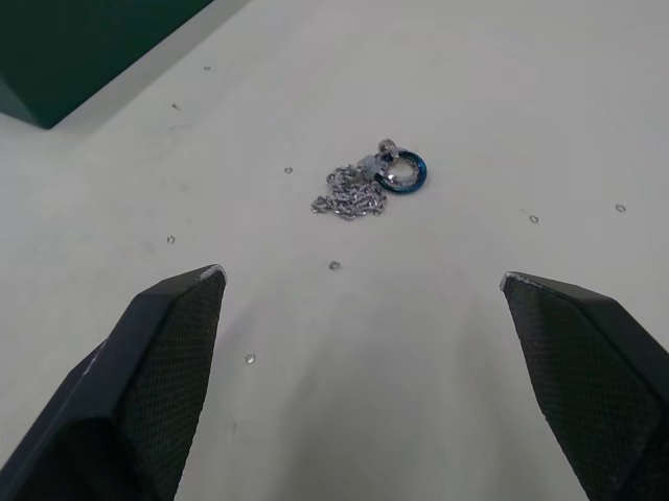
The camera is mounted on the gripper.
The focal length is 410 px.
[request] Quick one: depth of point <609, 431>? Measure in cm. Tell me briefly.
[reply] I'd say 6.5 centimetres.
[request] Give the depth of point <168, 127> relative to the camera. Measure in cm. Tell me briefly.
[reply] Maybe 20.0 centimetres.
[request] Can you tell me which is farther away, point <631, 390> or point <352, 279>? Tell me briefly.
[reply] Point <352, 279> is the more distant one.
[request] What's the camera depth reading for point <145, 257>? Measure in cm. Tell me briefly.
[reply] 15.4 centimetres, roughly.
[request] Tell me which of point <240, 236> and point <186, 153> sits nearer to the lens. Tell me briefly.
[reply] Point <240, 236>.
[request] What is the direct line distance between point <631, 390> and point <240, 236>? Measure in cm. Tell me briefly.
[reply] Somewhere around 12.8 centimetres.
